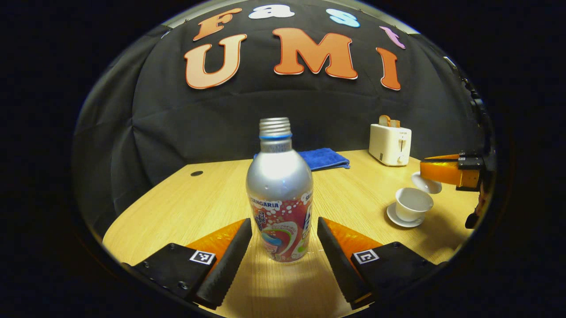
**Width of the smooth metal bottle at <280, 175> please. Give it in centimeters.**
5.2

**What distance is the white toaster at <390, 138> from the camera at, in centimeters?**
38.6

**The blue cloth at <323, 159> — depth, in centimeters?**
47.9

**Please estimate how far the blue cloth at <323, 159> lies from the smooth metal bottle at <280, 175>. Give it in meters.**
0.407

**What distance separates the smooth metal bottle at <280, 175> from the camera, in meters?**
0.099

